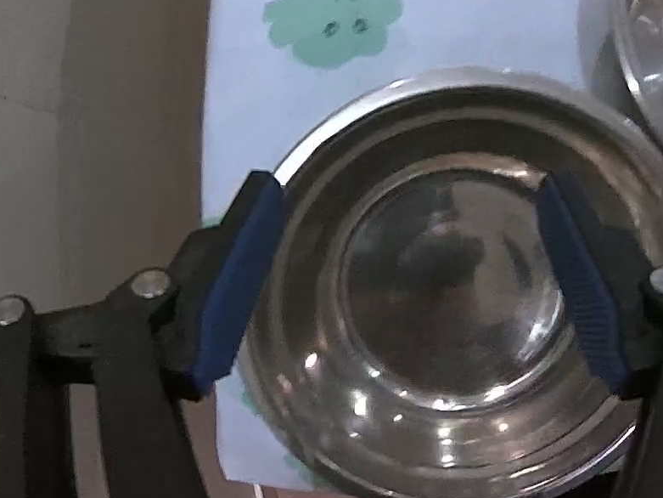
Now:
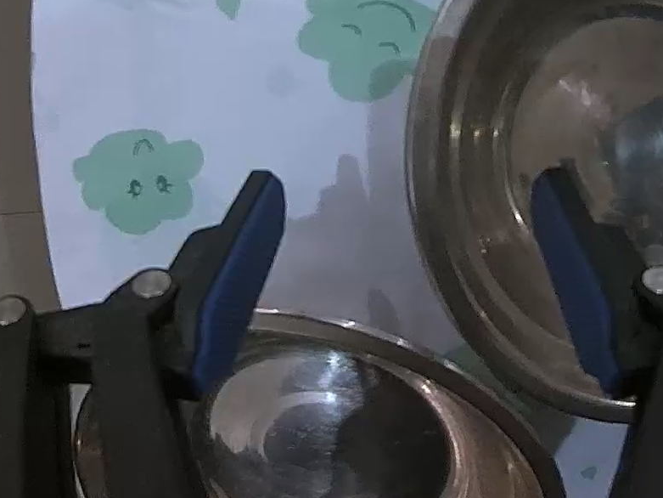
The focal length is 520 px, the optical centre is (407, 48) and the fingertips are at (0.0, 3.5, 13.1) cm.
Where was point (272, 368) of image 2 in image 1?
[426, 191]
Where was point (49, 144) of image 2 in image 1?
out of view
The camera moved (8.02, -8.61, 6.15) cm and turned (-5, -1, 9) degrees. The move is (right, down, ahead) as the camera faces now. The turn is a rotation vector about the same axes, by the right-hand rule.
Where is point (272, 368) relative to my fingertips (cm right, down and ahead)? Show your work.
In image 1: (426, 191)
Lens distortion: too large to triangulate
Depth ≈ 17.3 cm
Right of the camera ≈ -5.4 cm
Down from the camera ≈ 12.7 cm
Offset = (right, down, depth) - fingertips = (-5.4, 12.7, 17.3) - (0.0, 3.5, 13.1) = (-5.4, 9.2, 4.2) cm
Between the fingers? no
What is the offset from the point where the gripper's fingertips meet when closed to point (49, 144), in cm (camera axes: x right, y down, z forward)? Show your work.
In image 1: out of view, so can't triangulate
Depth ≈ 20.2 cm
Right of the camera ≈ -17.1 cm
Down from the camera ≈ 4.6 cm
Offset = (right, down, depth) - fingertips = (-17.1, 4.6, 20.2) - (0.0, 3.5, 13.1) = (-17.1, 1.1, 7.1) cm
Between the fingers? no
